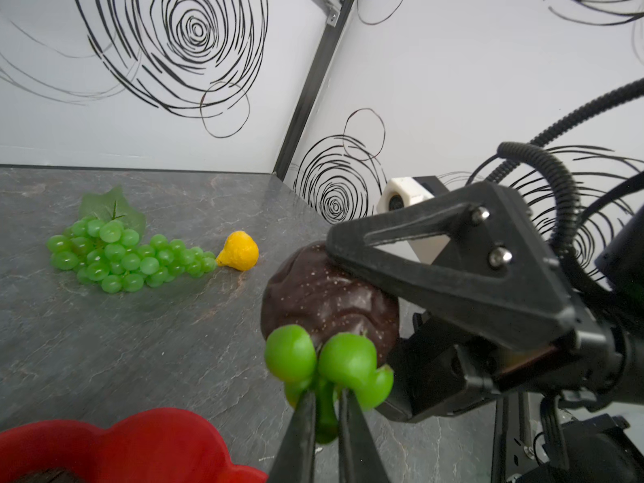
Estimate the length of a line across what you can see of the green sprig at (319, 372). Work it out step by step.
Physical size ≈ 3.4 cm
Edge pixels: (286, 397), (367, 338)
Apparent size = sqrt((367 - 286)^2 + (397 - 338)^2) = 100 px
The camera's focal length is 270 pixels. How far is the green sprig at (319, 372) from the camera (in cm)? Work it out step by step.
Distance = focal length * physical size / apparent size = 270 * 3.4 / 100 = 9.2 cm
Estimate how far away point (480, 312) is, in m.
0.090
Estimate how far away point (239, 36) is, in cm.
54.0
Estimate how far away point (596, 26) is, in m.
0.439
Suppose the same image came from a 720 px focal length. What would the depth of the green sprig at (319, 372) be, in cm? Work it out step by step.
Distance = focal length * physical size / apparent size = 720 * 3.4 / 100 = 24.5 cm
